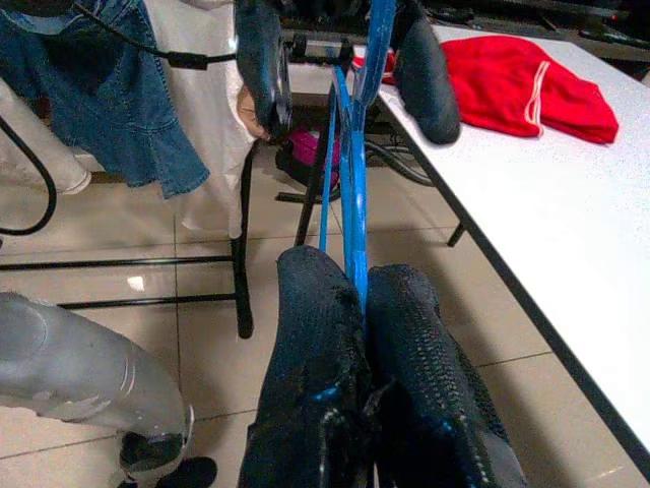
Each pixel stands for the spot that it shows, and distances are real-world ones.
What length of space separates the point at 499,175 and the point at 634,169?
0.727ft

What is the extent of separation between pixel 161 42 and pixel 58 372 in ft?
1.528

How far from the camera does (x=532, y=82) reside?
1.885 ft

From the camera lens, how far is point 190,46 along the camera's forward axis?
0.606 m

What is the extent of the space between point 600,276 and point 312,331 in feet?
1.358

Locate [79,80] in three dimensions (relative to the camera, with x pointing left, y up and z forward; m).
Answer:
(0.379, 0.248, 0.638)

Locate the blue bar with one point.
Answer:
(354, 203)

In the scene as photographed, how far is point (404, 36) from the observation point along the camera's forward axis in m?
0.172

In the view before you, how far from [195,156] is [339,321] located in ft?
2.267

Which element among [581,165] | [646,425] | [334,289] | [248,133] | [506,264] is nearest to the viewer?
[334,289]

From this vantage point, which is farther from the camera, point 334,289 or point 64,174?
point 64,174

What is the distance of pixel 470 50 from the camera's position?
0.617m

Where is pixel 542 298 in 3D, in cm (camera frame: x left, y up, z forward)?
(-19.0, -5.0, 35.3)

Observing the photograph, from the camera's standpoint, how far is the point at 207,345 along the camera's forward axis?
971mm

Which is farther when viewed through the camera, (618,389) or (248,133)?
(248,133)

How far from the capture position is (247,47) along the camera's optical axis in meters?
0.153

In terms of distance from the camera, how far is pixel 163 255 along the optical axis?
1145 millimetres

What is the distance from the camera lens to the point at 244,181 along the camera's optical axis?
0.814 m
